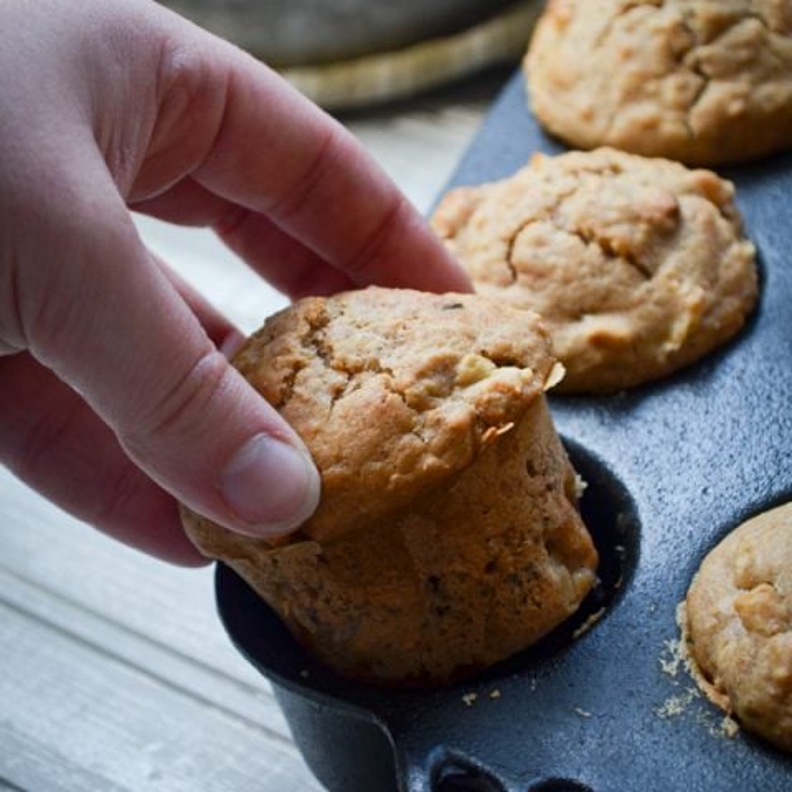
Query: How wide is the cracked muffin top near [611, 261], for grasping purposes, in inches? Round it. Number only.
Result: 3
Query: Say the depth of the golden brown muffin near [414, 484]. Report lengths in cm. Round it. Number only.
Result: 34
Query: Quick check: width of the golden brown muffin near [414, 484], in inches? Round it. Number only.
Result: 3
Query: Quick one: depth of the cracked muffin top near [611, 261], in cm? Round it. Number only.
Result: 42
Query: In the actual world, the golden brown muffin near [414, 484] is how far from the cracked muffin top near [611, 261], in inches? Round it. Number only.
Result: 4
